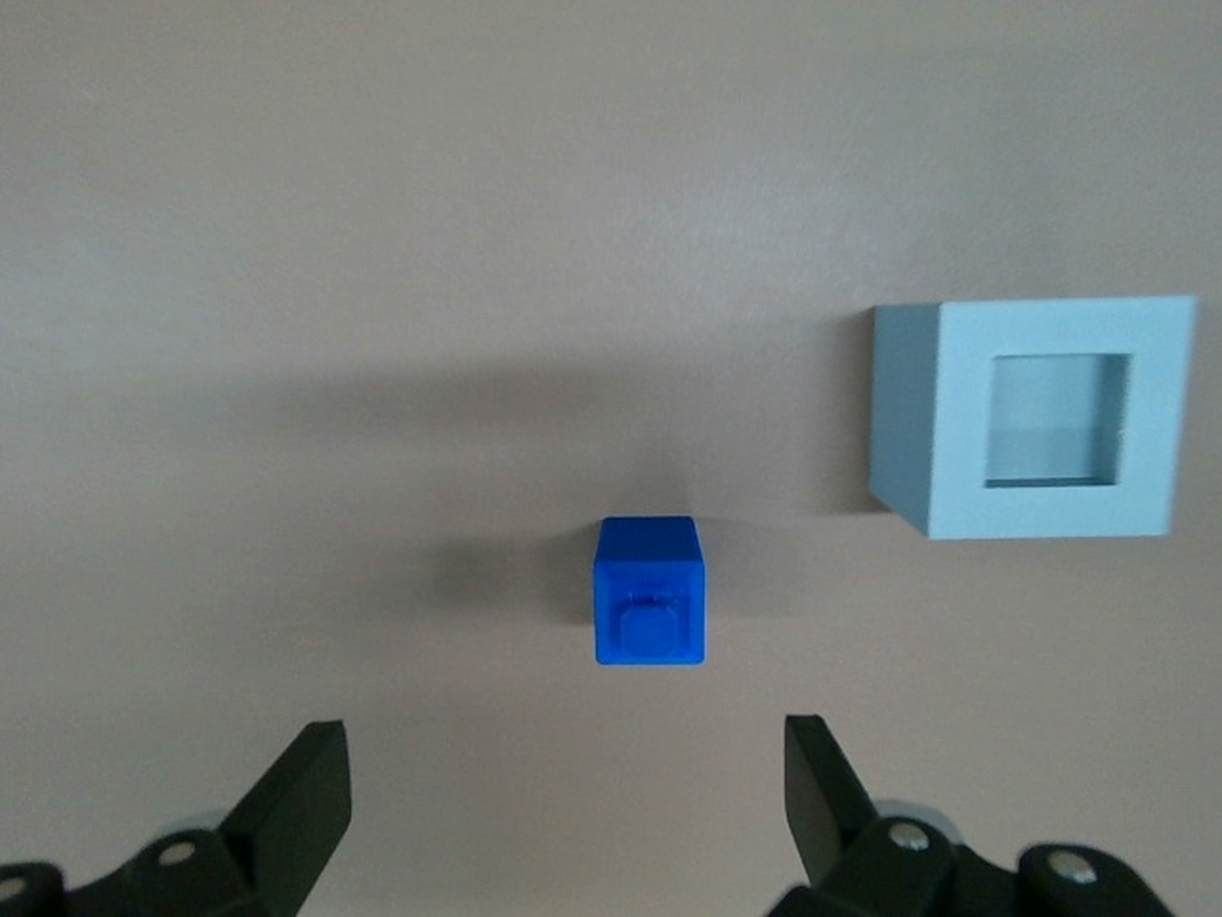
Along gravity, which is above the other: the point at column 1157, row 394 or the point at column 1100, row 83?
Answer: the point at column 1157, row 394
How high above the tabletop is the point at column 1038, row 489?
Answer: approx. 8.1cm
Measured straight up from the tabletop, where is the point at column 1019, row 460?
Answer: approx. 7.0cm
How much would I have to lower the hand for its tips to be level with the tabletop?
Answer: approx. 21.0cm
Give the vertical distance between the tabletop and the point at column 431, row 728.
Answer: approx. 0.0cm
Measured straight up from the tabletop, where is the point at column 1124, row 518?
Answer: approx. 8.1cm
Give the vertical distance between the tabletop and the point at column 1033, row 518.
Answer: approx. 8.1cm
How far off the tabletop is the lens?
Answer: approx. 35.2cm
